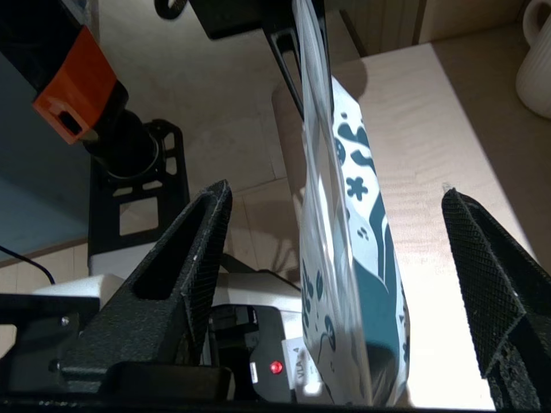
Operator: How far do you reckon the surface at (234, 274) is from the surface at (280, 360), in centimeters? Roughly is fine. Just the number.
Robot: 23
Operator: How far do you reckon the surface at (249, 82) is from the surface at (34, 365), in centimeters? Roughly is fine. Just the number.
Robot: 136
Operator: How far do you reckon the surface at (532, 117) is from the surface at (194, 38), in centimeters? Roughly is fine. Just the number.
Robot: 155
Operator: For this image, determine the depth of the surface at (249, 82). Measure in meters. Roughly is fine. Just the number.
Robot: 1.48
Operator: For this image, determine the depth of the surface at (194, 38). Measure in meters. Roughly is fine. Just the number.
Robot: 1.64
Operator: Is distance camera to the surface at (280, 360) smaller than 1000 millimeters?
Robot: Yes.
